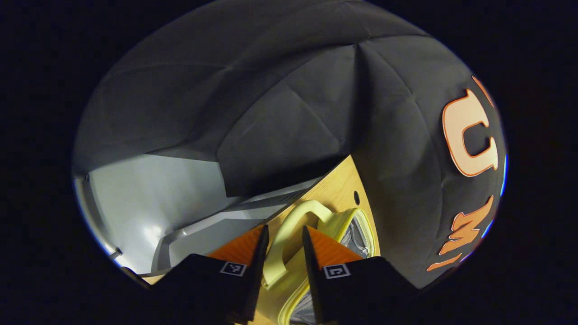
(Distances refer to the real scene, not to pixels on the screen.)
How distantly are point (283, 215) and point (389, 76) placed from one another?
2.039 feet

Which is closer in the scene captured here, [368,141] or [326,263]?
[326,263]

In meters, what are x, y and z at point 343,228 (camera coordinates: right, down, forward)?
(0.077, 0.100, 0.174)

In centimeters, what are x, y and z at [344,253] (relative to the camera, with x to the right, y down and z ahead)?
(4.2, 7.5, 8.4)

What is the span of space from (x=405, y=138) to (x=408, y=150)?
0.050m

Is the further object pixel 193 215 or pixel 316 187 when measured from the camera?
pixel 193 215

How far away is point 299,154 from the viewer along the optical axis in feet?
2.324

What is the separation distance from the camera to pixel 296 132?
64.6 centimetres

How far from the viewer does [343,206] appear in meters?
0.372

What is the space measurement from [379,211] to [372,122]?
470mm

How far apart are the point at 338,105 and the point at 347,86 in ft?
0.343

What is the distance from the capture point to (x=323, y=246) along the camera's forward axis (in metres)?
0.099

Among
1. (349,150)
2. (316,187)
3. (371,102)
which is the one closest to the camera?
(316,187)

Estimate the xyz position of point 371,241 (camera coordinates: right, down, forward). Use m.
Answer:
(0.223, 0.231, 0.289)

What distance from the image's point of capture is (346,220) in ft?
0.611

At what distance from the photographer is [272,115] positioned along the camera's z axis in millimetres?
614

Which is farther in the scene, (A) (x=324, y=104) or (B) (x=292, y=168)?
(B) (x=292, y=168)

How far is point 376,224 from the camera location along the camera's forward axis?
597 millimetres

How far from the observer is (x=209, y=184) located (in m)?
0.893

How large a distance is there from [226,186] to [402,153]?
3.412 ft

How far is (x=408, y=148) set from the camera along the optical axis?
1.318 ft

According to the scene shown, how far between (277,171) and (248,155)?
19.0 cm

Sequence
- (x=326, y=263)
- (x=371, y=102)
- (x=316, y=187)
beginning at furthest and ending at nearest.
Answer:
(x=371, y=102) → (x=316, y=187) → (x=326, y=263)
